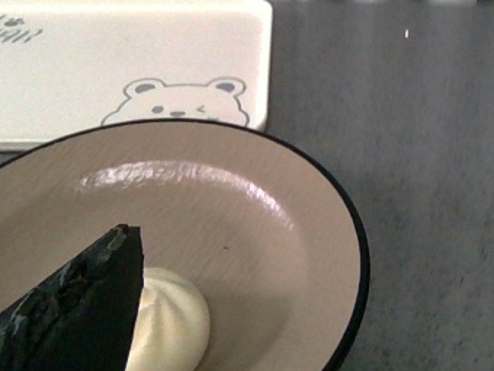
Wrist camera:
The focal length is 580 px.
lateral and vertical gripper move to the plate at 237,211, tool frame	left by 0.055 m, down by 0.143 m
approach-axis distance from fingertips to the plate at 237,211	0.181 m
